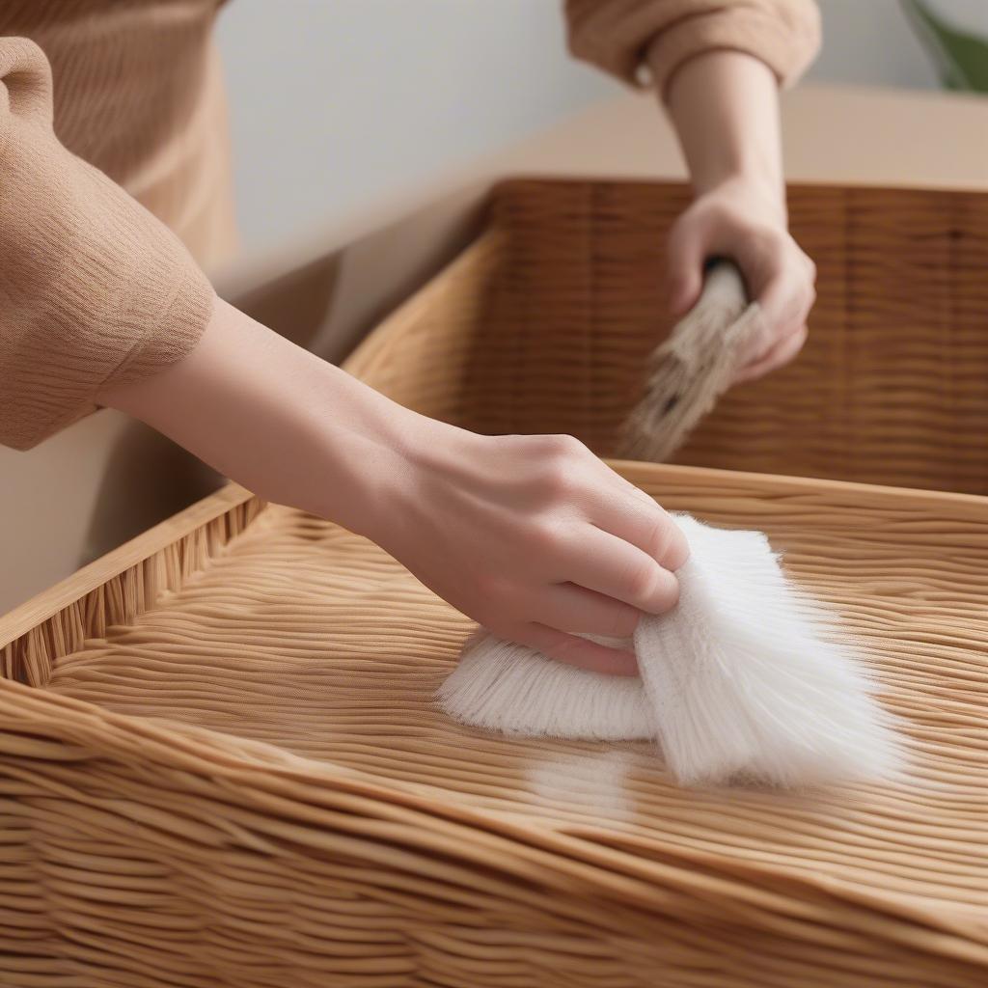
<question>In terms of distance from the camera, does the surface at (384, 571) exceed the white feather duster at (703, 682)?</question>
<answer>yes</answer>
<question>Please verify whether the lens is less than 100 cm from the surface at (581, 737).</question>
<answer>yes</answer>
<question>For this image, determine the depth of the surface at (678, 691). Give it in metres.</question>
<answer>0.689 m</answer>
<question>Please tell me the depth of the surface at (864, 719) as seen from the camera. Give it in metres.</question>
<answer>0.687 m</answer>
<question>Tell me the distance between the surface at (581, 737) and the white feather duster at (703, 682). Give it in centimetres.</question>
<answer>4.9 cm</answer>
